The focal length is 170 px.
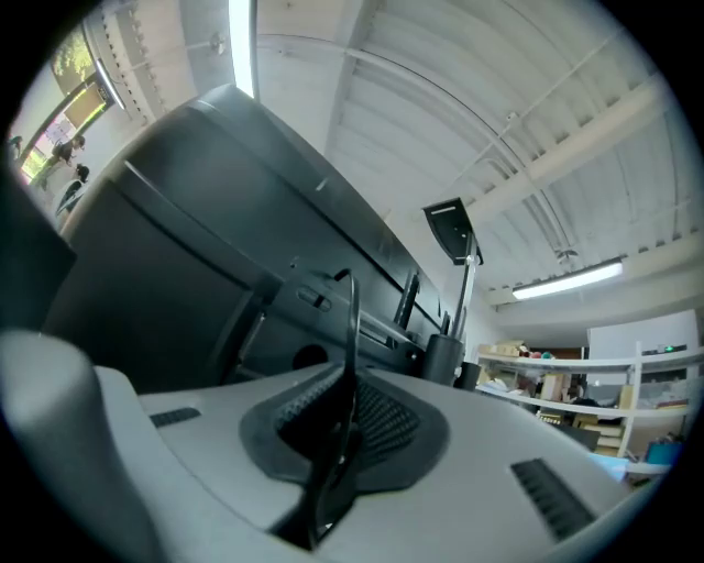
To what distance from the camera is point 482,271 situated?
205.5cm

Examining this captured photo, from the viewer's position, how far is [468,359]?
1.917 m

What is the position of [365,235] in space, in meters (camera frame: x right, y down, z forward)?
(0.028, -0.080, 0.292)

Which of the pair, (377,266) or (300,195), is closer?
(300,195)

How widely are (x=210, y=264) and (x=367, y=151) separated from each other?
1.680 meters

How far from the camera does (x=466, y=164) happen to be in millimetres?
1013

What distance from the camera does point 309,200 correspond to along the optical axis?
225mm

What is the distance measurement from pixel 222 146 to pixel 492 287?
10.656 ft

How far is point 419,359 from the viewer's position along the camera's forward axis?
0.687ft

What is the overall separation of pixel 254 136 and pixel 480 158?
1.547 metres

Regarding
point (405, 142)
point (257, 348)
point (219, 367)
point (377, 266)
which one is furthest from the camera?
point (405, 142)

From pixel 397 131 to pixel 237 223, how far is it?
150.8 cm

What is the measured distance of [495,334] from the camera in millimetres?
2264

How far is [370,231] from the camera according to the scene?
30.5 cm

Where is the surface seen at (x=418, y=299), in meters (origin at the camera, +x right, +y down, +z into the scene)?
(0.168, 0.049, 0.391)

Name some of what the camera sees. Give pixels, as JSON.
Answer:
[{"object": "thin black cable", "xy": [350, 331]}]

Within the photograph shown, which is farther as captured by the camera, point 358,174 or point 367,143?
point 358,174

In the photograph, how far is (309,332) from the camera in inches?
4.82
